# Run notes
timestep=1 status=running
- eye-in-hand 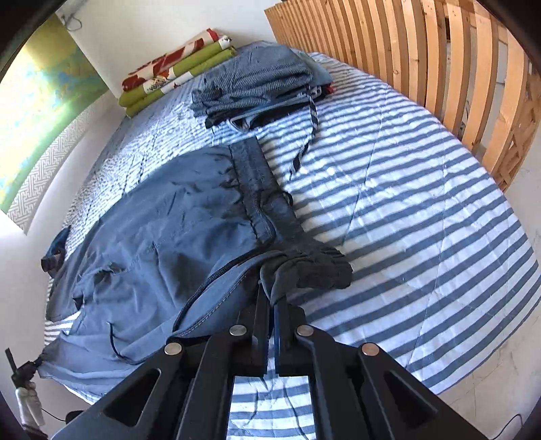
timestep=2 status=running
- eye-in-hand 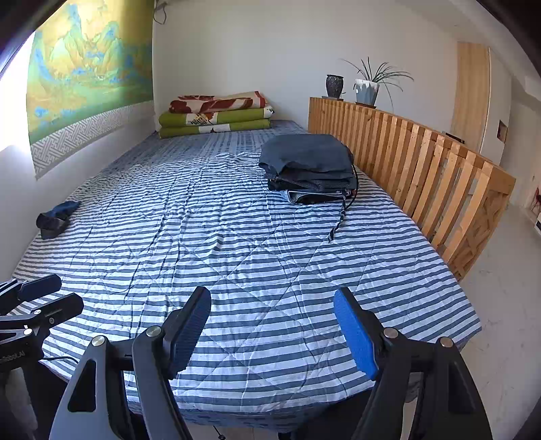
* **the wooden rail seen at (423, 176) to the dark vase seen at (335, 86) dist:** 97.7 cm
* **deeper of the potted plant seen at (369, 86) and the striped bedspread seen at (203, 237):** the potted plant
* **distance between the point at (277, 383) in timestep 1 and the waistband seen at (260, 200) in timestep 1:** 20.5 cm
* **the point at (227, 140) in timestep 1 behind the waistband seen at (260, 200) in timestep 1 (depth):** 10.6 cm
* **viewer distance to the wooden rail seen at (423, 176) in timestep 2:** 46.0 cm
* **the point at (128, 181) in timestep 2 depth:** 69.2 cm
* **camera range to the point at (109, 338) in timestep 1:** 23.0 cm
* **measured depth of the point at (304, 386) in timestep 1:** 14.7 cm
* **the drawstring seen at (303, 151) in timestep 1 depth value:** 27.7 cm
